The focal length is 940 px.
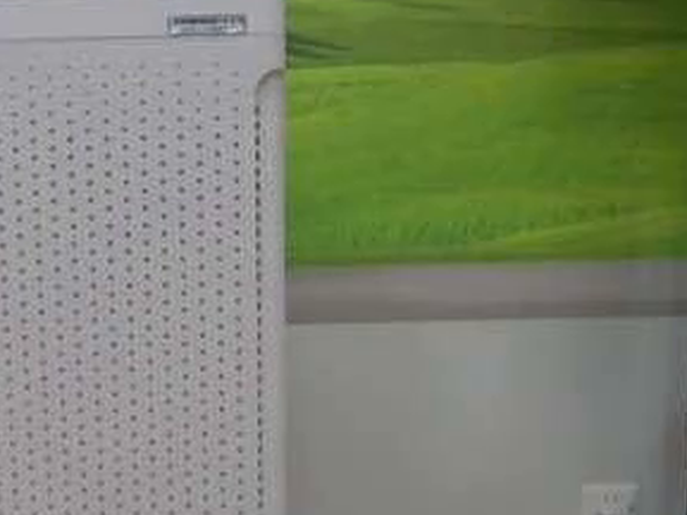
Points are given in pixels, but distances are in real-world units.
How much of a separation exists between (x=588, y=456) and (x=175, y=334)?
2.743 ft

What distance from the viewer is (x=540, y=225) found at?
4.770 ft

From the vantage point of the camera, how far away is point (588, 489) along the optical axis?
4.870 ft

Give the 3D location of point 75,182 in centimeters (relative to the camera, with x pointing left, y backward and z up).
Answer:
(25.0, -86.3, 7.0)

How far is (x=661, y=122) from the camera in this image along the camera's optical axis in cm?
146.3

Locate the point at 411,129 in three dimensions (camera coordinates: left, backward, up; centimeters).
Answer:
(-9.3, -142.7, 18.2)

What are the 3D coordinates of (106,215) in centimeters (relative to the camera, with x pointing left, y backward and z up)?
(22.2, -86.8, 3.9)

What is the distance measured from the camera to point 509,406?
4.809ft

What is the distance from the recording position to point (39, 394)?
34.23 inches

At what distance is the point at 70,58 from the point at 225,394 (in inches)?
13.54

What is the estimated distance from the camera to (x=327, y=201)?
1.420m

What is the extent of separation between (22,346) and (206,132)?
26.8cm

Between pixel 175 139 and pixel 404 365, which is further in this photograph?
pixel 404 365

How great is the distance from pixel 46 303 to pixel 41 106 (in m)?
0.183

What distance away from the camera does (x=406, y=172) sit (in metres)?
1.430

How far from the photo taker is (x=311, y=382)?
1.434 m

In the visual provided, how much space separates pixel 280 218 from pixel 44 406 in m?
0.291

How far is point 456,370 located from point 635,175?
382 mm

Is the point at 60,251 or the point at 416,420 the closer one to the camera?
the point at 60,251

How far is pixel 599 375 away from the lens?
1477 mm
